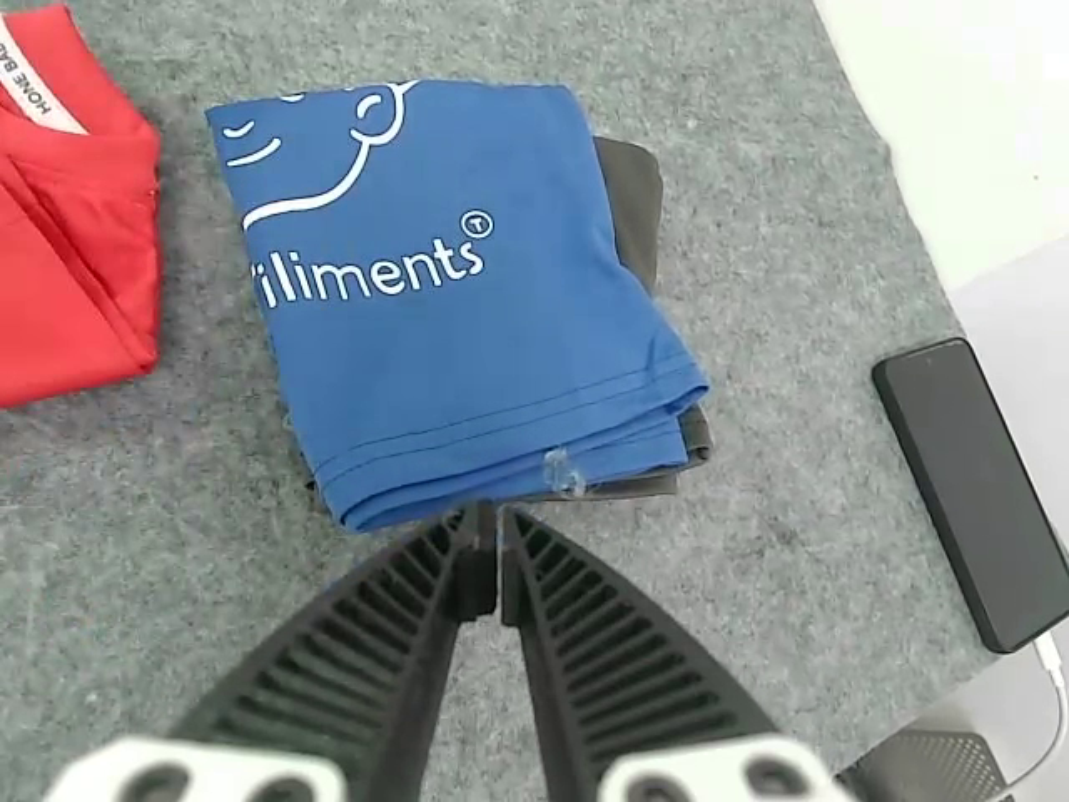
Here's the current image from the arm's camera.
(1) Am I right that the blue shirt is wider than 0.093 m?
Solution: Yes.
